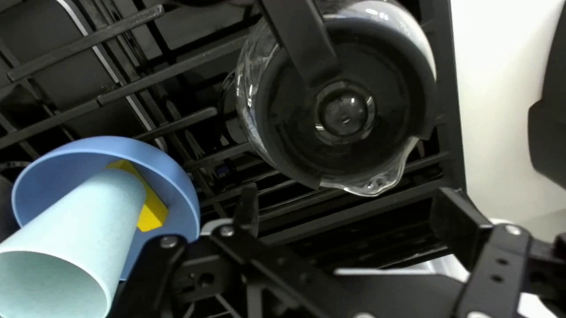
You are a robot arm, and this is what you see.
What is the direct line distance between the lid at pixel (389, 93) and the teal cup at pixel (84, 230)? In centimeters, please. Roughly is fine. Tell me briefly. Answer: Around 24 cm.
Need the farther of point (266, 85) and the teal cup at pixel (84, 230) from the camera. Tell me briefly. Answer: Probably the teal cup at pixel (84, 230).
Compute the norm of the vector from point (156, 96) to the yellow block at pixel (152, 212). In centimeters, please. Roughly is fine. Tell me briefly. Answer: Roughly 13 cm.
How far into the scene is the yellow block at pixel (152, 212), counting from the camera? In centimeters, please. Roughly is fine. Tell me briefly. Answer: 36 cm from the camera.
